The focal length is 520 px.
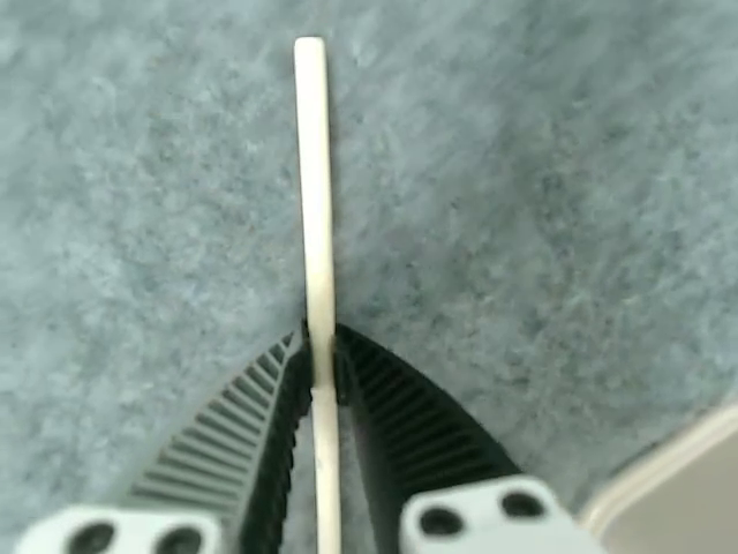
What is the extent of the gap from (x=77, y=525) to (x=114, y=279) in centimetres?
6.3

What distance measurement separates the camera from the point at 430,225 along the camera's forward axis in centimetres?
12.7

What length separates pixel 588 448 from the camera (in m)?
0.155

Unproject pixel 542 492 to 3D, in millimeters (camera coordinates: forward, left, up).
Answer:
(74, -26, -31)

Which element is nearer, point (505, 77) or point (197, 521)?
point (197, 521)

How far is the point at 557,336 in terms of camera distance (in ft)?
0.461

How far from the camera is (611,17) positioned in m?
0.114

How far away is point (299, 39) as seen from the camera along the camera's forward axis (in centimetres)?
10.7

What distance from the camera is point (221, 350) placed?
0.130 metres

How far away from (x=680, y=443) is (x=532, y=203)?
0.088 metres

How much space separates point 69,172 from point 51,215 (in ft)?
0.035

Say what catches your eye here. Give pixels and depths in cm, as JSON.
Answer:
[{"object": "loose chopstick", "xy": [313, 173], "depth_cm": 11.6}]

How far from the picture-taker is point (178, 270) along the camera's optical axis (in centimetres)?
12.2

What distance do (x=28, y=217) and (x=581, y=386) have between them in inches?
5.70

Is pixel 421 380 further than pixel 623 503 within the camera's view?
No

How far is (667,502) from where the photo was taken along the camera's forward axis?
15.7 cm

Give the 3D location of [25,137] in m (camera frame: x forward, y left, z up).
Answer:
(0.109, 0.069, 0.028)

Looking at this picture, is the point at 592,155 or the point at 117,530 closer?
the point at 117,530
